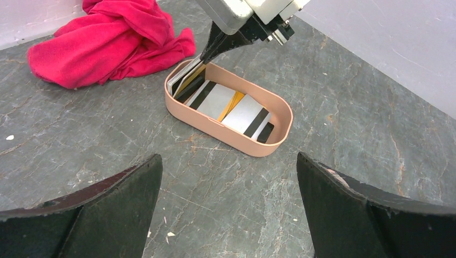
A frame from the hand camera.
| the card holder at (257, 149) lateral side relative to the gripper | right |
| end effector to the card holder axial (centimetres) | 10 |
